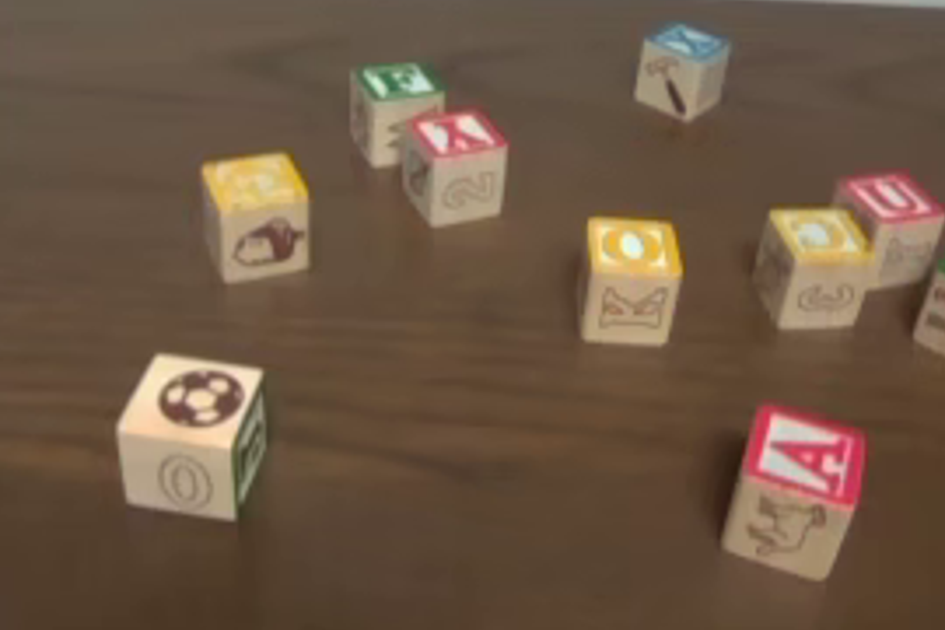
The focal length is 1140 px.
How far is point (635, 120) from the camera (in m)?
0.507
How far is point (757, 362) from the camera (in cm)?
37.7
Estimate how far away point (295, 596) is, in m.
0.285
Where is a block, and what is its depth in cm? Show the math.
Position in the image: (194, 421)
Edge pixels: (179, 513), (204, 361)
Apparent span = √((204 - 179)² + (513 - 361)²) = 154 px
Actual span ≈ 4.0 cm
Depth = focal length × actual span / apparent span = 1140 × 4.0 / 154 = 29.6 cm
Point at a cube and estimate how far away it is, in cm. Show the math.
Position in the image: (257, 194)
Edge pixels: (247, 160), (266, 274)
Apparent span = √((266 - 247)² + (274 - 160)²) = 116 px
Actual span ≈ 3.9 cm
Depth = focal length × actual span / apparent span = 1140 × 3.9 / 116 = 38.3 cm
